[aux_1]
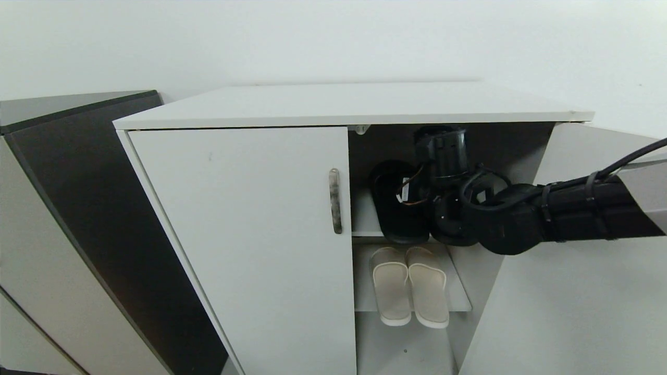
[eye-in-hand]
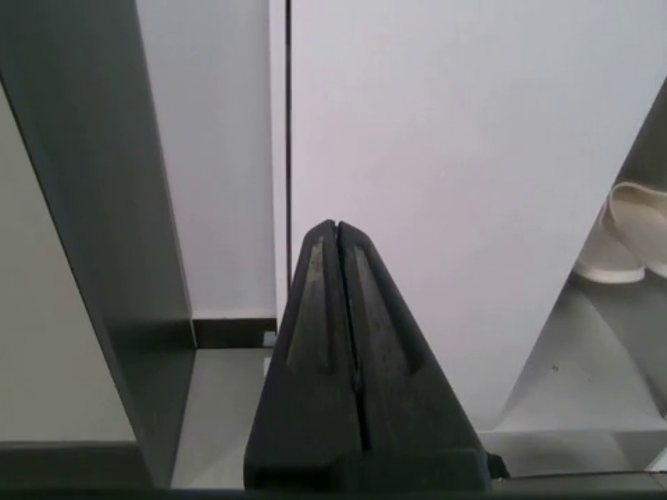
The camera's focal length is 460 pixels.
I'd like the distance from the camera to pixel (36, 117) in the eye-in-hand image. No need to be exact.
Somewhere near 288 millimeters.
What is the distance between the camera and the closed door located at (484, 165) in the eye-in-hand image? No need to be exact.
About 337 millimeters.
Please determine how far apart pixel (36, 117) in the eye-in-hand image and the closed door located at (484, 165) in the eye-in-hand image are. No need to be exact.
Just about 307 millimeters.
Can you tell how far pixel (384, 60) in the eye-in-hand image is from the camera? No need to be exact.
Maybe 284 millimeters.
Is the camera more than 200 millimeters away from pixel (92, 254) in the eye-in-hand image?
Yes
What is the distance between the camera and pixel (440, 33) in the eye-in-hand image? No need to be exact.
279 millimeters from the camera.
